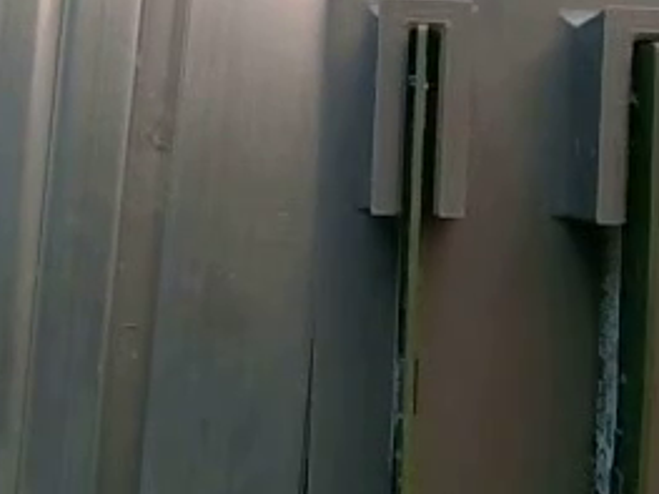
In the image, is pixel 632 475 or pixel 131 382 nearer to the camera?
pixel 632 475

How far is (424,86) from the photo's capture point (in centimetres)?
16.0

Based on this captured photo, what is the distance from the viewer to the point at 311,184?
18.7 centimetres

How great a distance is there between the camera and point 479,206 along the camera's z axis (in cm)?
18.1

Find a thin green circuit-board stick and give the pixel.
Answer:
[409,292]

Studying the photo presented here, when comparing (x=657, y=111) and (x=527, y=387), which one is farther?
(x=527, y=387)

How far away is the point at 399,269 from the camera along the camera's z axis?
0.599 ft

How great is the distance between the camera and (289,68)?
0.610ft

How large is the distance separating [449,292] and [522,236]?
0.017 m

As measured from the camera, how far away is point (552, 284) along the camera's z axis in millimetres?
181

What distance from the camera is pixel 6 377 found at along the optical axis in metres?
0.193

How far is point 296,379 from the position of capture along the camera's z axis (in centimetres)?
19.0

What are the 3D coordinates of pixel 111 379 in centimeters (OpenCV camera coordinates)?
(-4.1, 2.5, 19.2)

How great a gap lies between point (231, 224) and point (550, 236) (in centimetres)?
5.9

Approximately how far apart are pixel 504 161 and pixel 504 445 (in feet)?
0.170

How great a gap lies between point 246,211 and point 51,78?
0.046 m

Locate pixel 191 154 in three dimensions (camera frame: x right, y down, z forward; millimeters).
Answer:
(-26, -18, 188)
